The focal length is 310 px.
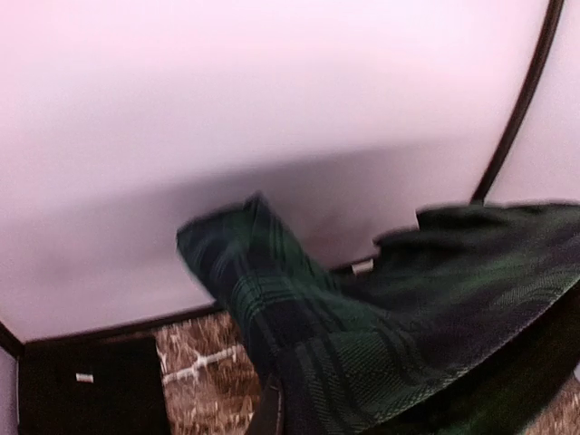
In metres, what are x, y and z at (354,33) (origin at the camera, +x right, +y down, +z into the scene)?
(0.093, -0.239, 0.344)

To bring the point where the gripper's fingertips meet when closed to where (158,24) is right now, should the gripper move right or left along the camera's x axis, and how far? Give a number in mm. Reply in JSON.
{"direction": "left", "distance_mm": 129}

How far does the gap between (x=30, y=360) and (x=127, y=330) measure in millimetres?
209

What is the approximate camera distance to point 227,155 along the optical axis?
39.9cm

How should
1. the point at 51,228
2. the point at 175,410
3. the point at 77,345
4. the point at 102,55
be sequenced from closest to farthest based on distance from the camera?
the point at 102,55
the point at 51,228
the point at 175,410
the point at 77,345

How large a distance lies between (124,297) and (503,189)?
953mm

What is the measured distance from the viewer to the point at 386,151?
20.10 inches

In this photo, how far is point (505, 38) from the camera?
43.0 cm

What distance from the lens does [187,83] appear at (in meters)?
0.314

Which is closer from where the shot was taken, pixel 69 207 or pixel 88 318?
pixel 69 207

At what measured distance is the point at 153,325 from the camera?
1.725 ft

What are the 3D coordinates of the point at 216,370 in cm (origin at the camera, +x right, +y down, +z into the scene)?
(-11.2, 25.8, 48.0)

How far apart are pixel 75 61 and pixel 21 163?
0.467 feet

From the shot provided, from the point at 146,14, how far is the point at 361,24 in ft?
0.850

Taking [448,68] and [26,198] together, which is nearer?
[26,198]

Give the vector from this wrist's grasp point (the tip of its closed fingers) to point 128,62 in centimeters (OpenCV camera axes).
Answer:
(-16.4, -21.7, 17.8)

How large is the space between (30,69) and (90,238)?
0.248 metres

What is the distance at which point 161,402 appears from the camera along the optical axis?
1.370 feet

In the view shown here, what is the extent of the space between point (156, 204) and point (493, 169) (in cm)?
82.0

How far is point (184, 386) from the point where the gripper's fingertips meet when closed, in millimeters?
451

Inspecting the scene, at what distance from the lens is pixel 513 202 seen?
2.275 feet

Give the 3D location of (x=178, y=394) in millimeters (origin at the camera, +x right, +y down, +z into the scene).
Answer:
(-170, 289, 436)

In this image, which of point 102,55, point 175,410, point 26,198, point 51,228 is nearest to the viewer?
point 102,55

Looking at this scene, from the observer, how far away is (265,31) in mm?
306

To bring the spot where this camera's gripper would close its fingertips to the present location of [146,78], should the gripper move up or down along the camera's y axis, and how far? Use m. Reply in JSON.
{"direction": "up", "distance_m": 0.205}

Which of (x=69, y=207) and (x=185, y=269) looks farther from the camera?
(x=185, y=269)

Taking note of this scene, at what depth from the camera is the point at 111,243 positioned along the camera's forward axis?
408 mm
